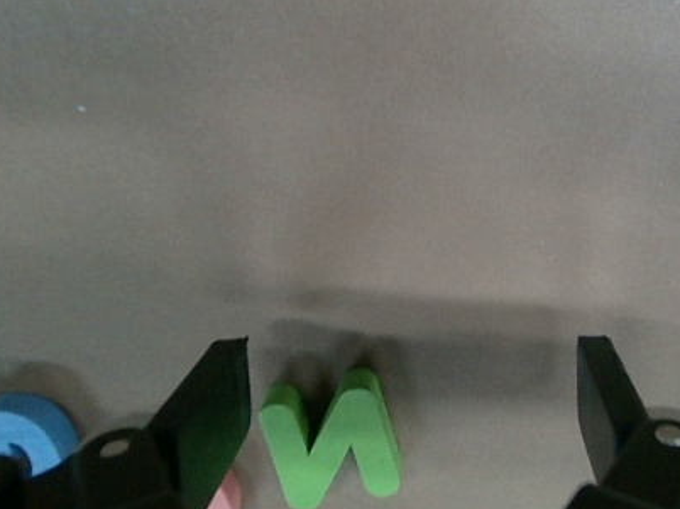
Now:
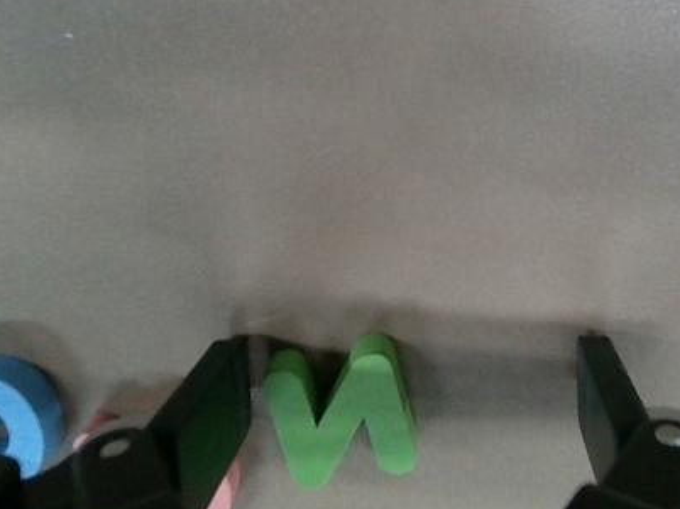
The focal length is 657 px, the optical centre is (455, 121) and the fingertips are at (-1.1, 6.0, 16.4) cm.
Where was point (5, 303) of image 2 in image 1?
[26, 342]
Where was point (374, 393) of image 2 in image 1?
[360, 422]
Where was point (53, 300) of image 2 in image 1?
[69, 336]
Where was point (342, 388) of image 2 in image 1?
[331, 418]
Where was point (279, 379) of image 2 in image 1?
[274, 412]
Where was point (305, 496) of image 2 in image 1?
out of view
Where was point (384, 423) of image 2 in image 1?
[370, 450]
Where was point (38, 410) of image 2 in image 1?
[57, 442]
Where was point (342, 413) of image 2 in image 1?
[331, 442]
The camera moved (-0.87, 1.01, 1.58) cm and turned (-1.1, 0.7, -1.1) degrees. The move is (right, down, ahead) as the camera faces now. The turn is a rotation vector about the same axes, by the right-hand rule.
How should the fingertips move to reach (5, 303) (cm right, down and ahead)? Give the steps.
In image 1: (26, 342)
Lens distortion: small, but the shift is too small to rely on once the turn is undone
Depth ≈ 14.8 cm
Right of the camera ≈ -10.3 cm
Down from the camera ≈ 4.2 cm
Offset = (right, down, depth) − fingertips = (-10.3, 4.2, 14.8) − (-1.1, 6.0, 16.4) = (-9.2, -1.8, -1.6) cm
Between the fingers? no
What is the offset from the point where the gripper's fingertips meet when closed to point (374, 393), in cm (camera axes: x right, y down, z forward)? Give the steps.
In image 1: (360, 422)
Lens distortion: small
Corrected for the turn = (360, 422) rotated by (1.1, -0.7, 1.1) degrees = (347, 405)
Parallax in x = 347 − 374 = -27 px
Pixels from centre = 347 − 455 = -108 px
Depth = (focal length × move right − pixels from centre × move ahead) / parallax = (657 × (-0.87) − (-108) × 1.58) / (-27) = (-571.59 − (-170.64)) / (-27) = -400.95 / (-27) = 14.8 cm
Right of the camera = (x − centre x) × depth / focal length = (374 − 455) × 14.8 / 657 = -1.8 cm
Down from the camera = (y − centre y) × depth / focal length = (393 − 121) × 14.8 / 657 = 6.1 cm
Offset = (right, down, depth) − fingertips = (-1.8, 6.1, 14.8) − (-1.1, 6.0, 16.4) = (-0.7, 0.1, -1.6) cm
Between the fingers? yes
